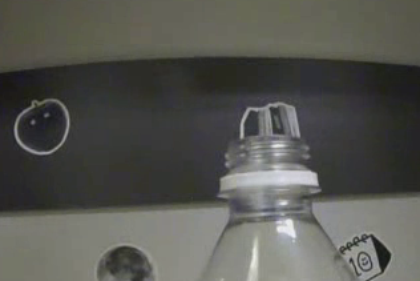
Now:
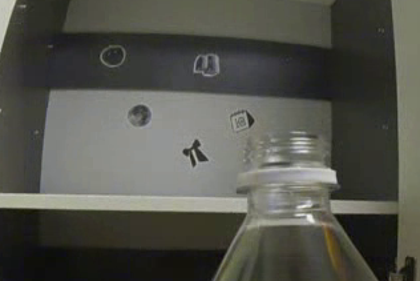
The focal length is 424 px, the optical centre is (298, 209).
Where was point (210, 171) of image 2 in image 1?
hidden
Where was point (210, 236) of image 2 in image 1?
out of view
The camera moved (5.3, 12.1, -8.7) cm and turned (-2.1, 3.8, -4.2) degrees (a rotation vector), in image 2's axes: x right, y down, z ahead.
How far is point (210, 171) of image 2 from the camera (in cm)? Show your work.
Same point in image 1: hidden, so can't triangulate
Estimated depth ≈ 65.1 cm
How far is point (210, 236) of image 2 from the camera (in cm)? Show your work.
Same point in image 1: out of view, so can't triangulate
Estimated depth ≈ 63.3 cm
